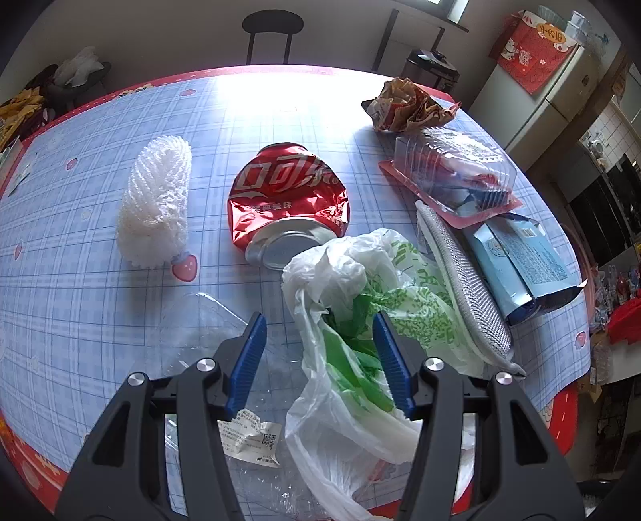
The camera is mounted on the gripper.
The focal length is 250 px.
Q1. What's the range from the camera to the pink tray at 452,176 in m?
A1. Approximately 0.197 m

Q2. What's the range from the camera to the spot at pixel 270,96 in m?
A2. Approximately 0.313 m

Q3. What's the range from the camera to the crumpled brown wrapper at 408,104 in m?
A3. Approximately 0.213 m

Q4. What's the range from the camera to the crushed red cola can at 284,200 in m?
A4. Approximately 0.202 m

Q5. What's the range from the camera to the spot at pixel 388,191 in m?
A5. Approximately 0.263 m

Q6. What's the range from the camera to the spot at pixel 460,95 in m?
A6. Approximately 1.338 m

